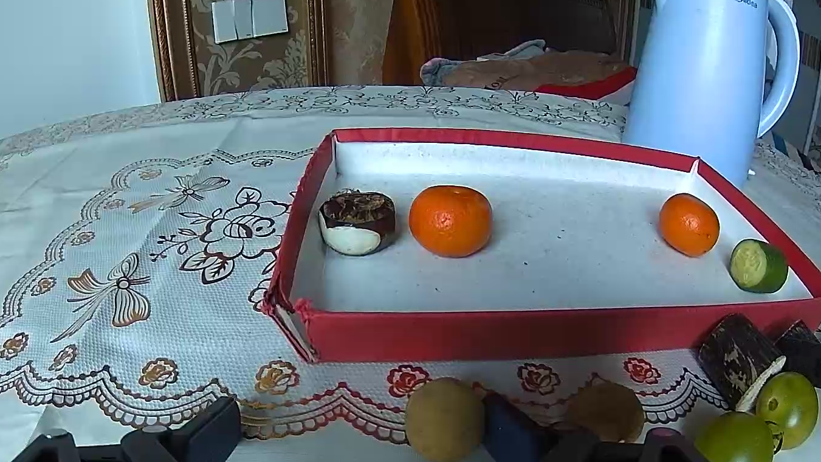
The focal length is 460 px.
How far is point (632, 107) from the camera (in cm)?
38.0
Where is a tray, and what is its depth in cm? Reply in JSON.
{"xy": [575, 272], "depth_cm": 23.0}
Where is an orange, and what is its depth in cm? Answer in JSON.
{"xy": [450, 220], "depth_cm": 22.3}
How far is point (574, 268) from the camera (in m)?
0.232
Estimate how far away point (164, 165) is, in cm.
36.9
